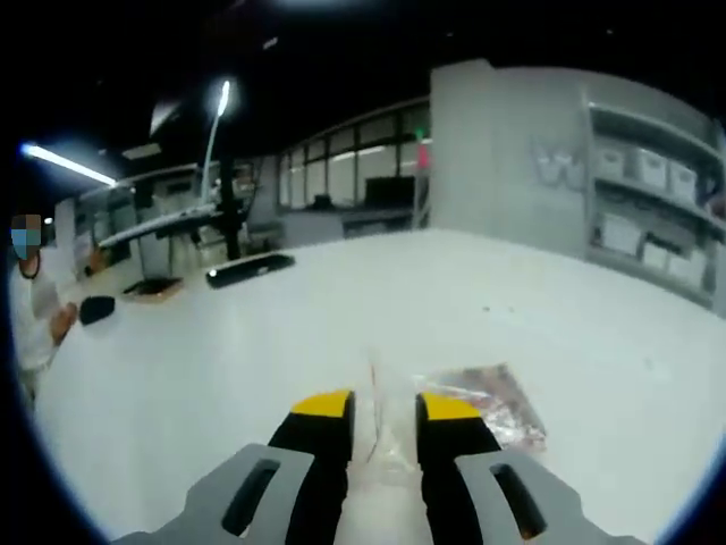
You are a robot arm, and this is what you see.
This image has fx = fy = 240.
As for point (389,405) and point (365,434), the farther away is point (389,405).
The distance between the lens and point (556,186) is 1765 mm.
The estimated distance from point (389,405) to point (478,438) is 91 mm.
